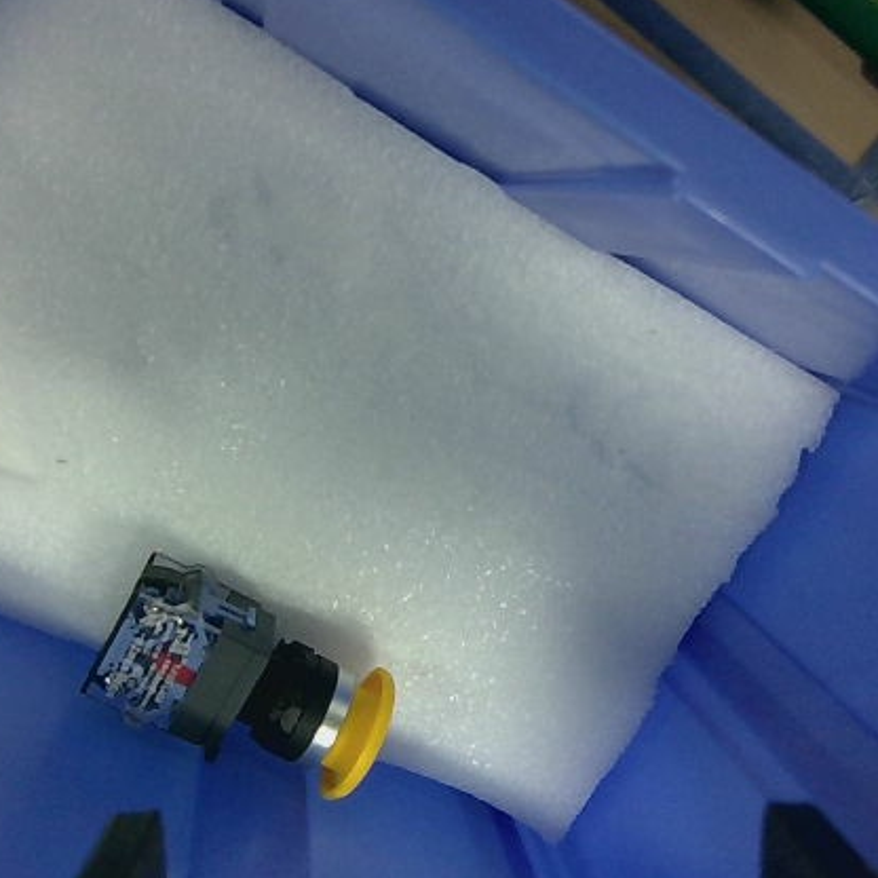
> from the fingertips, is the foam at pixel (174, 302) under 20 centimetres away
Reply YES or NO.
YES
